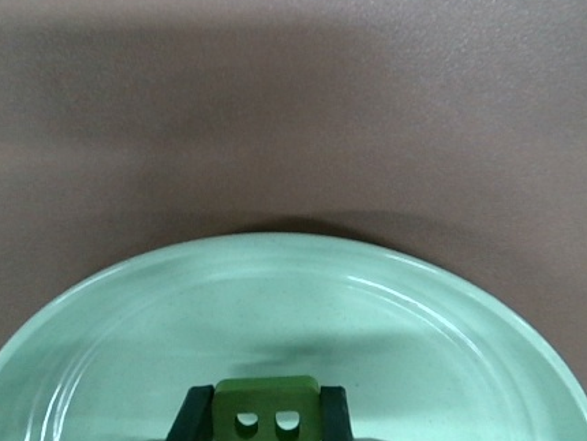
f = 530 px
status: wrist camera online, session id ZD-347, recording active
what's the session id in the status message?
the session id is ZD-347.
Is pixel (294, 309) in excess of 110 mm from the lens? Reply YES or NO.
YES
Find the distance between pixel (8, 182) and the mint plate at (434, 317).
Approx. 130 mm
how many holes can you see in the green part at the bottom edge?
there are two holes.
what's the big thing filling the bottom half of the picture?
a pale green plate
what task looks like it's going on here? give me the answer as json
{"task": "unclear, but the gripper is positioned over a plate"}
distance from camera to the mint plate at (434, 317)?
Approx. 154 mm
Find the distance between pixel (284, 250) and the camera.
Approx. 140 mm
